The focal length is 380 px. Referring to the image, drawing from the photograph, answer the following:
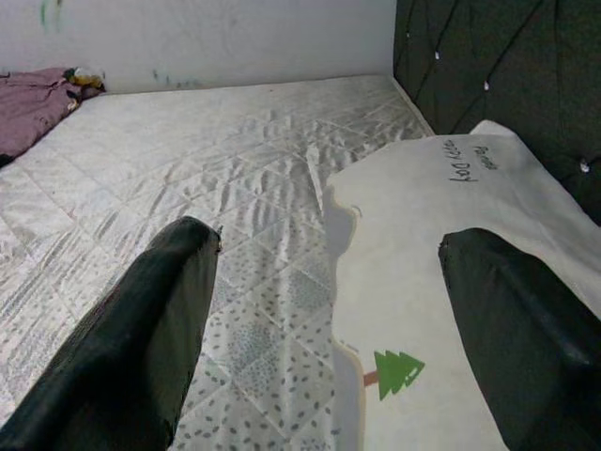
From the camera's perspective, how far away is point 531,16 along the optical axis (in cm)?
53.8

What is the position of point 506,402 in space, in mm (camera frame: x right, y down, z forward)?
(41, 36, 76)

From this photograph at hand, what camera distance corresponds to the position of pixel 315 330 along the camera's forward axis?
528mm

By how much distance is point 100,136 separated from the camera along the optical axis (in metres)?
1.104

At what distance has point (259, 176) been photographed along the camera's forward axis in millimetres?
867

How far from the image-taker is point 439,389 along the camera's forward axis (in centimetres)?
30.0

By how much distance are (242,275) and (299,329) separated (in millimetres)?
140

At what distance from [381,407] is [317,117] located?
0.896m

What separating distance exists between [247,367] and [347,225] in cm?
22.3

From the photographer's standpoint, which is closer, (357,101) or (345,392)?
(345,392)

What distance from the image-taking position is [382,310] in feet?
1.227

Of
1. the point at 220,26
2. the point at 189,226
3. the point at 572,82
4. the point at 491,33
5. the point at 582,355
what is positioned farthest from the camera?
the point at 220,26

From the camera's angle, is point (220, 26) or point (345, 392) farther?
point (220, 26)

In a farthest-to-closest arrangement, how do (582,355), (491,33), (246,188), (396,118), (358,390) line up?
1. (396,118)
2. (246,188)
3. (491,33)
4. (358,390)
5. (582,355)

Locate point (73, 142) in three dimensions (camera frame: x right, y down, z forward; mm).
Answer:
(-638, -226, 1088)

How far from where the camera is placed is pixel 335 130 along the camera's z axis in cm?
102.5

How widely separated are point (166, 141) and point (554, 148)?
891 millimetres

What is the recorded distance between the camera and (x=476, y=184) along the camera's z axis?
0.457 m

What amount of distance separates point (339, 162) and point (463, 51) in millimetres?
334

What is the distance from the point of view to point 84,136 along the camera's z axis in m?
1.113

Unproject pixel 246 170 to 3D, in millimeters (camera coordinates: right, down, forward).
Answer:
(-122, -119, 890)

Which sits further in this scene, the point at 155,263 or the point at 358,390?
the point at 358,390

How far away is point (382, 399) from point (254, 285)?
0.316 m
